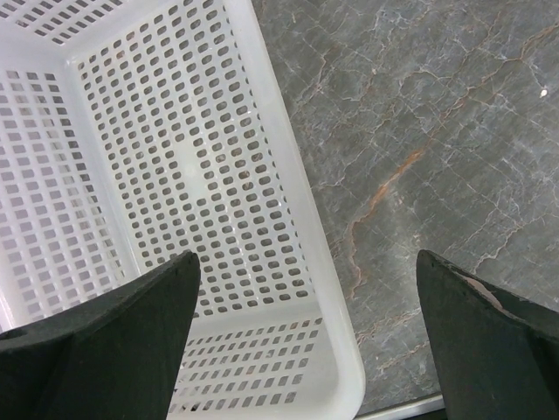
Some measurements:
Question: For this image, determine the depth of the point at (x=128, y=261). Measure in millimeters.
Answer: 363 millimeters

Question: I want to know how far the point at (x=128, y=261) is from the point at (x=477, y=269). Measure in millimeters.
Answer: 299 millimeters

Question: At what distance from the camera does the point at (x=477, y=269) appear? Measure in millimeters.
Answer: 249 millimeters

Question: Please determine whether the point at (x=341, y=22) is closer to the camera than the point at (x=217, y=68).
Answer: yes

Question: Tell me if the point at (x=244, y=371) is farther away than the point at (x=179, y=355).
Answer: yes

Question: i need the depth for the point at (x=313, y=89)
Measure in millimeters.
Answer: 277 millimeters

